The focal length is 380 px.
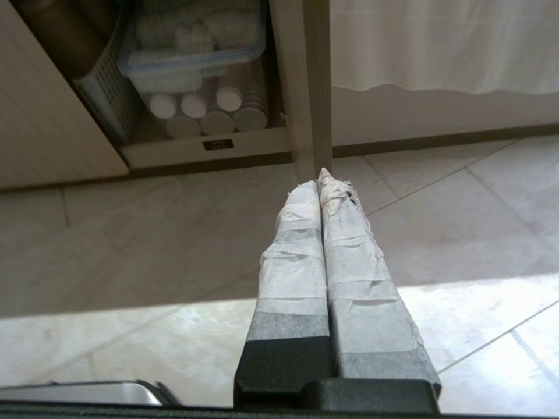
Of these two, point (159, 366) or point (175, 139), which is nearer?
point (159, 366)

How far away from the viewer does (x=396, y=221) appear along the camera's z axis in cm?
83.0

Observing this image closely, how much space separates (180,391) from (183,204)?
42.3 cm

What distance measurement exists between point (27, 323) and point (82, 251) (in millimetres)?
184

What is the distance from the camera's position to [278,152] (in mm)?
912

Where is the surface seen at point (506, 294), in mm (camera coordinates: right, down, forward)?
(438, 164, 708)

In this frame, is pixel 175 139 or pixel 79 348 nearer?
pixel 79 348

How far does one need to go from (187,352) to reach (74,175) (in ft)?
1.740

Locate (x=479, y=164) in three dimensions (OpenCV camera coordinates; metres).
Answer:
(0.481, -0.109, 0.888)

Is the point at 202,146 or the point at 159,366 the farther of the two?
the point at 202,146

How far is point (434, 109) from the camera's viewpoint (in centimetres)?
82.1

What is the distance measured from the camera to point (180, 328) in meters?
0.749

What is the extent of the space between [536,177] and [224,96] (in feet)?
2.407

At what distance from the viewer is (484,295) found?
0.713 meters

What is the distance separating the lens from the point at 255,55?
0.723 meters

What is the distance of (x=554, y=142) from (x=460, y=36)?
45.1cm

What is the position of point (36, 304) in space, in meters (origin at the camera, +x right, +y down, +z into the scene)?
(-0.529, 0.207, 0.823)

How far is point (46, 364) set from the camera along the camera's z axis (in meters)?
0.744

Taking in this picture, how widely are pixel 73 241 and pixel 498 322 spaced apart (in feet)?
3.066

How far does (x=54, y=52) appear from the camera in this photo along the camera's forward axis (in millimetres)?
777

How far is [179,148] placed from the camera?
2.955 feet
